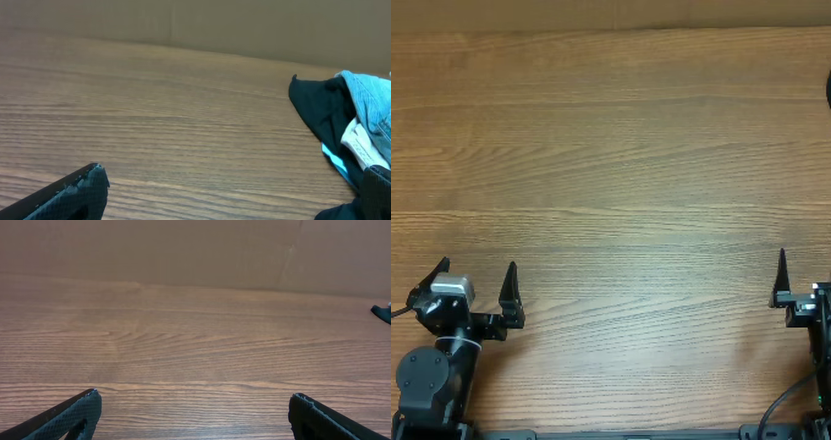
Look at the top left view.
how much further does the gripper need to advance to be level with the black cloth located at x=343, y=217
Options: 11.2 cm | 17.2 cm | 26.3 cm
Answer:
11.2 cm
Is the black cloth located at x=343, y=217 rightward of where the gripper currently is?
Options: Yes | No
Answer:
Yes
